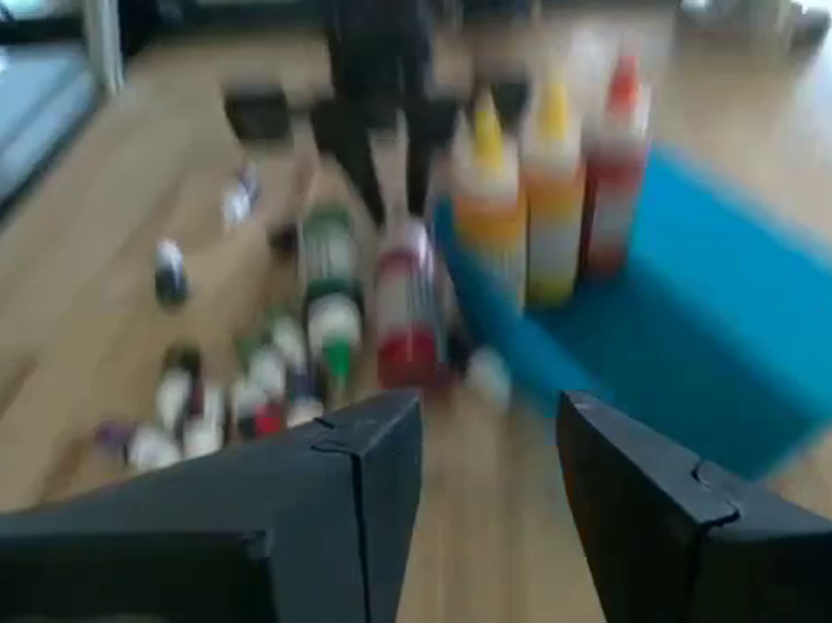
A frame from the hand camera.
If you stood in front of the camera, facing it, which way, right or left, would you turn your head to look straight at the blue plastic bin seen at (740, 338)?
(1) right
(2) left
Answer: (2) left
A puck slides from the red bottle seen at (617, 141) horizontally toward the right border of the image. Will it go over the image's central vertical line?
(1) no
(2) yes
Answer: (1) no
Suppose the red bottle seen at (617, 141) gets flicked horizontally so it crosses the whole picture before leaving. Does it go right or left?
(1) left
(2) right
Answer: (1) left
